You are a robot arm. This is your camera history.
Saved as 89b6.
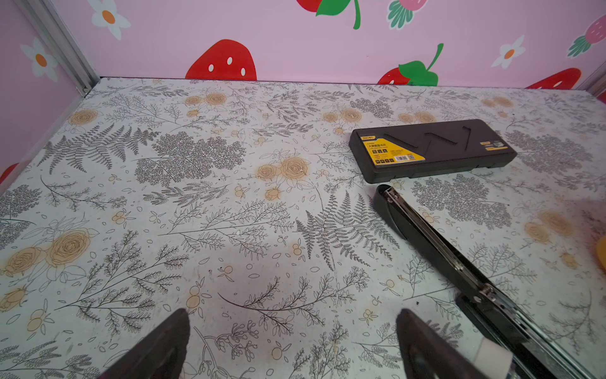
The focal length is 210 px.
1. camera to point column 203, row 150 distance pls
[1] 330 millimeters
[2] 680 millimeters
1
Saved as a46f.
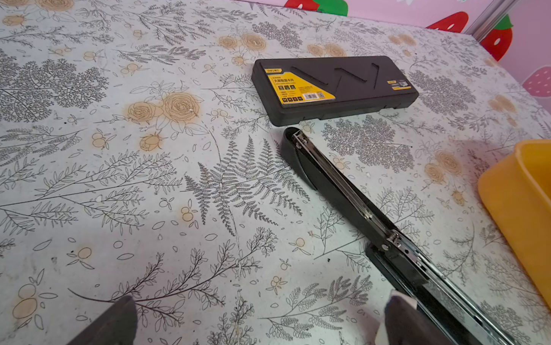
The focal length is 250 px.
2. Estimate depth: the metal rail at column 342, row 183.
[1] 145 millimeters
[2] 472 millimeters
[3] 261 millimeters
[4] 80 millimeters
3
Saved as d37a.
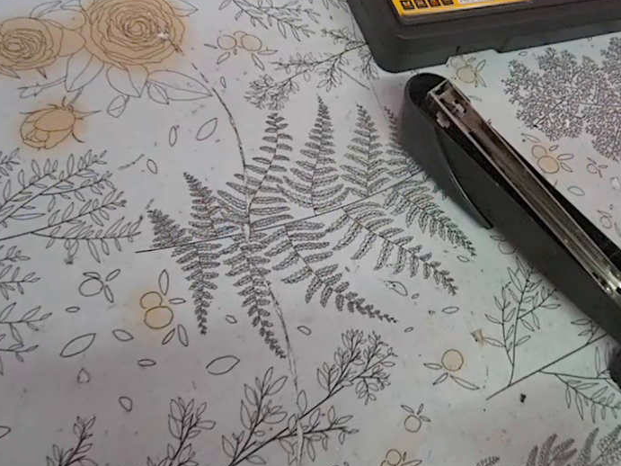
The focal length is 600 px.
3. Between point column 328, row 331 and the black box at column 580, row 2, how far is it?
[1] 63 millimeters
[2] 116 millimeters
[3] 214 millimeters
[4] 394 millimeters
3
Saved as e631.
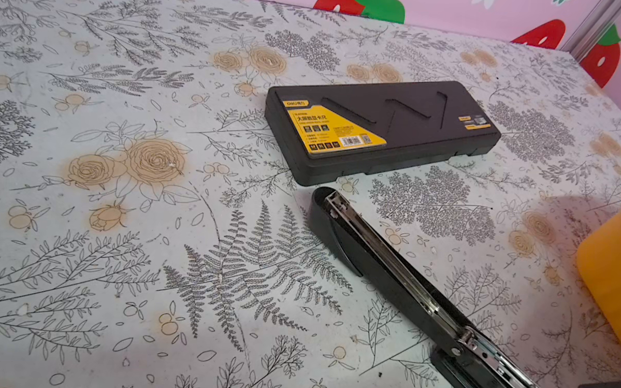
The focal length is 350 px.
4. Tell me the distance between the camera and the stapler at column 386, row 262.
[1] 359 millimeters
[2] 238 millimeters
2
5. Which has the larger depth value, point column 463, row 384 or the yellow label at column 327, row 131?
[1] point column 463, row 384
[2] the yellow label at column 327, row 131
2
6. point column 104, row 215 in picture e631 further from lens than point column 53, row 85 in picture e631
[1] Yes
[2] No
2
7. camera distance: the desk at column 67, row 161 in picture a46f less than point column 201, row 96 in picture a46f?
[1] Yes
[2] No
1
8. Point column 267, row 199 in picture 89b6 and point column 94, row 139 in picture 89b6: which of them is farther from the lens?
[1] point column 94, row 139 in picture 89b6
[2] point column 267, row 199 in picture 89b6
1
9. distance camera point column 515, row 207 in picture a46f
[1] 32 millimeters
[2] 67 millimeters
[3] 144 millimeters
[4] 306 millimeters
4
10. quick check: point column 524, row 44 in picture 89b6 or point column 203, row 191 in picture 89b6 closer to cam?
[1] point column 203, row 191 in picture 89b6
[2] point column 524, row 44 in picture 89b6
1
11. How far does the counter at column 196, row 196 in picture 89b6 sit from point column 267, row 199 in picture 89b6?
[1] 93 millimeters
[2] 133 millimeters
1
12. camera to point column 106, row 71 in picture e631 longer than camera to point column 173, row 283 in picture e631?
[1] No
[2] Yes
2
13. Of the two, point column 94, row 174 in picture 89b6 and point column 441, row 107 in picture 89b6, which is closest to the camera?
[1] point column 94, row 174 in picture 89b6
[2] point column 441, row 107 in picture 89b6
1
